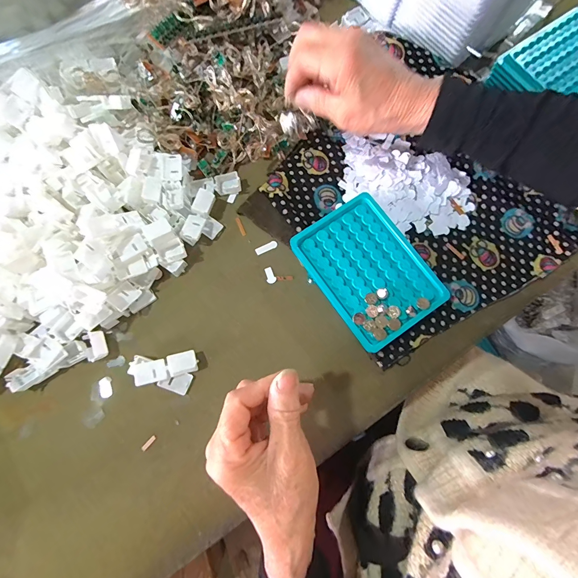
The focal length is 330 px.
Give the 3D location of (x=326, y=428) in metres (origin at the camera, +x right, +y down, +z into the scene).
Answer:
(0.034, 0.129, 0.301)

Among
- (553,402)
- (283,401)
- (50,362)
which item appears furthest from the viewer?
(553,402)

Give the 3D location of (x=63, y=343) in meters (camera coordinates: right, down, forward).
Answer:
(-0.206, 0.050, 0.300)

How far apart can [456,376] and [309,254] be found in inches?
9.82

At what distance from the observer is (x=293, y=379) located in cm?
22.4

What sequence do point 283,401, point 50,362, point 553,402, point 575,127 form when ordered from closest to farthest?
point 283,401, point 575,127, point 50,362, point 553,402

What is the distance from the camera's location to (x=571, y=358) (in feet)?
2.821

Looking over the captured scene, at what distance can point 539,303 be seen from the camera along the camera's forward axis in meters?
0.884

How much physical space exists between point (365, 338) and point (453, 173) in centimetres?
20.8

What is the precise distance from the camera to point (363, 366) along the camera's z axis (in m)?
0.315

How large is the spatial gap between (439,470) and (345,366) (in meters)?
0.109

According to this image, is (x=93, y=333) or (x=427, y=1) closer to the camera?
(x=93, y=333)

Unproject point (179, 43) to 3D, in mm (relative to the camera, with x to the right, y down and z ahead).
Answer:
(-124, -278, 369)

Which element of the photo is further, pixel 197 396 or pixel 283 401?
pixel 197 396

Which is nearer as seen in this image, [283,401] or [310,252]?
[283,401]

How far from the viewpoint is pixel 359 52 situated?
9.90 inches

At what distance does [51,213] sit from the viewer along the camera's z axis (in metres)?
0.312

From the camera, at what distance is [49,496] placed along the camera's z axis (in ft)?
0.938

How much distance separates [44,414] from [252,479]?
0.738 feet

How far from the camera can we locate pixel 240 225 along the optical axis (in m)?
0.348

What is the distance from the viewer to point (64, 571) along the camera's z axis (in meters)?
0.274

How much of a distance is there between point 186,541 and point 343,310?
0.241 meters

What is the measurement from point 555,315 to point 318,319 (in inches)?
34.73
